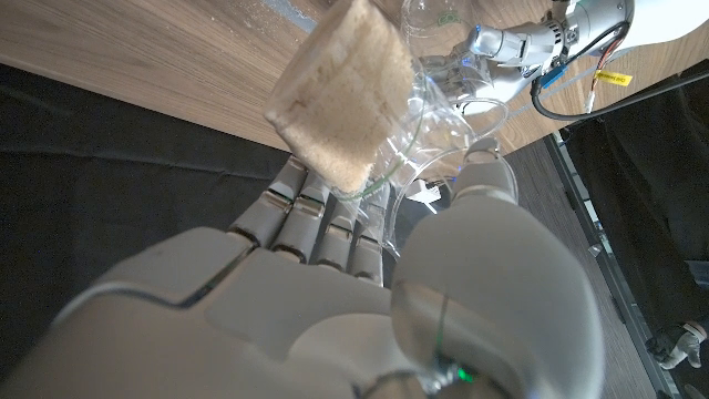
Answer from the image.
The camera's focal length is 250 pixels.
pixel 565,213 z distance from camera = 145.1 cm.
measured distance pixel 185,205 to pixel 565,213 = 183.2 cm.
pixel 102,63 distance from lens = 33.6 cm.
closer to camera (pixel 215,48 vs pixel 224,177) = Pixel 215,48.
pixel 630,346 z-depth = 126.5 cm.
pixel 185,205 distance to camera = 40.8 cm.
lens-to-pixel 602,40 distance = 21.0 cm.
